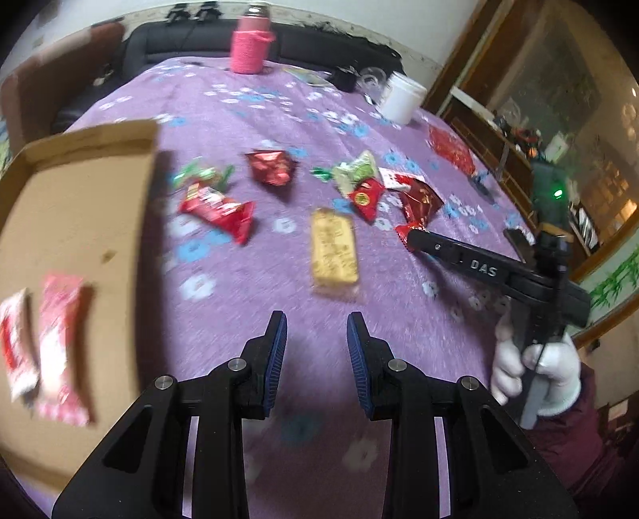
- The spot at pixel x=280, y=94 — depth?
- About 38 centimeters
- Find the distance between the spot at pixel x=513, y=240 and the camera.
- About 34 centimeters
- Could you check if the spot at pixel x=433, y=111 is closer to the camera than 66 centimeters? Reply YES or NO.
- NO
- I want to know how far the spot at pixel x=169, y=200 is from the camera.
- About 18 centimeters
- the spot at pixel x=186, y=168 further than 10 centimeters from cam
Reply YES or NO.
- YES
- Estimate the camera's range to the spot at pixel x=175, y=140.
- About 23 centimeters
